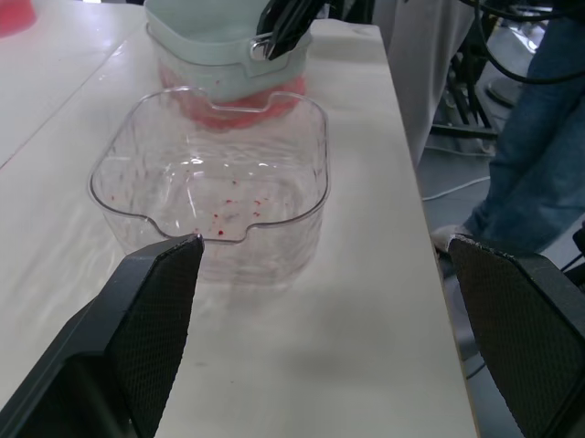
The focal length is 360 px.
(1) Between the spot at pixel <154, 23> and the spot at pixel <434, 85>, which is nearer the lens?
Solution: The spot at pixel <154, 23>.
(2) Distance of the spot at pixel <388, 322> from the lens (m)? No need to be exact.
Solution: 0.24 m.
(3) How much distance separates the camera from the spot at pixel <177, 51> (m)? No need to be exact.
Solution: 0.33 m.
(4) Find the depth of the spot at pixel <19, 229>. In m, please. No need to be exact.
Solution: 0.28 m.
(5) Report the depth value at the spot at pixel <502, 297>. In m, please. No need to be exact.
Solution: 0.08 m.
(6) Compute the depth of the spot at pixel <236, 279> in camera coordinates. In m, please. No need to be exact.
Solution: 0.26 m.
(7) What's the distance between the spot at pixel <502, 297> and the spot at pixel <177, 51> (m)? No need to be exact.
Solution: 0.34 m.
